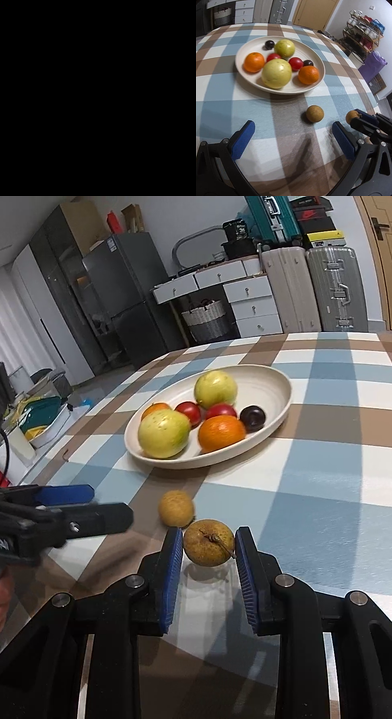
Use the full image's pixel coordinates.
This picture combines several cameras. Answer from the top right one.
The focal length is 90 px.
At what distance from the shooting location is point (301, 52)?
24.1cm

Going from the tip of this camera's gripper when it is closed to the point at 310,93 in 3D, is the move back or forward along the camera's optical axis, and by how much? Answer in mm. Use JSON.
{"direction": "forward", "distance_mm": 51}

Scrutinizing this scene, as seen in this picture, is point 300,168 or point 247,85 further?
point 247,85

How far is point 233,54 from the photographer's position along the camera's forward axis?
0.585ft

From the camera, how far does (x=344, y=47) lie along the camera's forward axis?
1257 mm

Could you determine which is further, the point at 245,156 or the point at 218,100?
the point at 218,100

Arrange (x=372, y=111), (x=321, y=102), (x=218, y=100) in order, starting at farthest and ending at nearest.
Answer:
(x=372, y=111), (x=321, y=102), (x=218, y=100)

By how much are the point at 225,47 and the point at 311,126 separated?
0.299 m

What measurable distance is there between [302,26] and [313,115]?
245.8 cm

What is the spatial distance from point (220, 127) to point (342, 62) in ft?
1.346

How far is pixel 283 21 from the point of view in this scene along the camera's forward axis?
4.026 feet

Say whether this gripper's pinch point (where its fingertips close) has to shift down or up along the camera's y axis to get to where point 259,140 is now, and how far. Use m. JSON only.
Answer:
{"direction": "down", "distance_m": 0.030}

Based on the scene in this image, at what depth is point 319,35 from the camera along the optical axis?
16.87 inches

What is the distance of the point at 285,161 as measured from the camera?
0.108 meters

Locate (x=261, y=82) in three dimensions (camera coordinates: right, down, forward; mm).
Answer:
(-57, -27, 157)

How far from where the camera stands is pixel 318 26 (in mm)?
1824

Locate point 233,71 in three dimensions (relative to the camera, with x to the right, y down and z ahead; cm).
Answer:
(-12.3, -5.2, 15.6)

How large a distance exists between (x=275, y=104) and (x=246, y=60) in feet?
0.309

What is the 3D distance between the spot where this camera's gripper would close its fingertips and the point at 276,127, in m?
0.028

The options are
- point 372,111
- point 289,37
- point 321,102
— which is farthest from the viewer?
point 289,37

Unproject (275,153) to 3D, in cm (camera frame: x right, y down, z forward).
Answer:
(-2.5, 7.7, 11.1)

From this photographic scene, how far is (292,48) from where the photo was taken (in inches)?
6.87

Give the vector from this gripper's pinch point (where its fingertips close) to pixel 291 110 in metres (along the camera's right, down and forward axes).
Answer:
(-0.003, -0.010, 0.021)

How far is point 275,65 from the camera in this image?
0.124 meters

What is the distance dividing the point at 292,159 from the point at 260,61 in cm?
16.8

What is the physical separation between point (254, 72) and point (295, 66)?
0.083 m

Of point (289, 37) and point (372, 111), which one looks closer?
point (372, 111)
